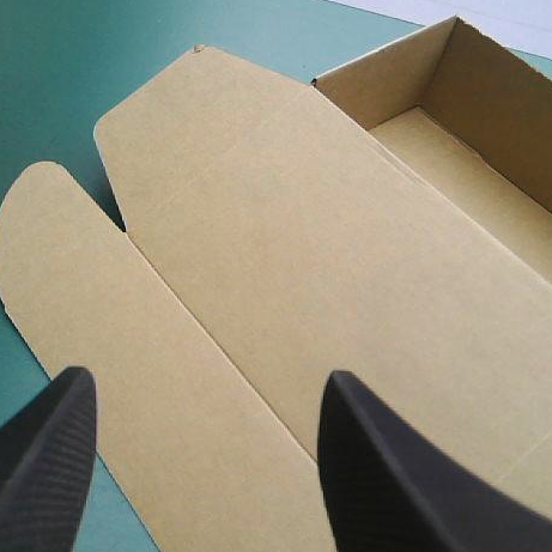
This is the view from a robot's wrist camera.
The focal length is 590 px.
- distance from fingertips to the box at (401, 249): 11.7 in
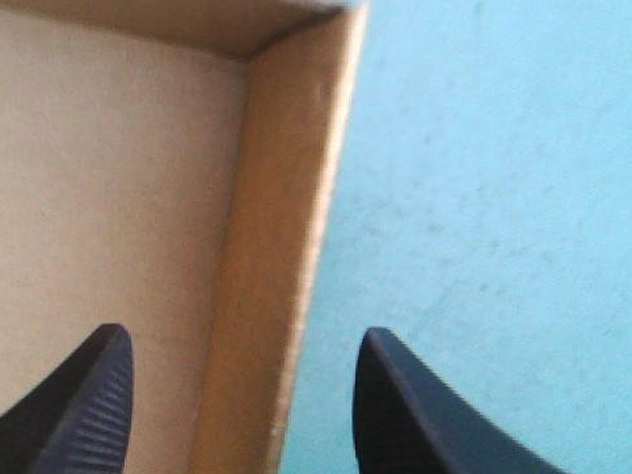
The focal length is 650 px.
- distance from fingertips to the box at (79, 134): 4.4 in
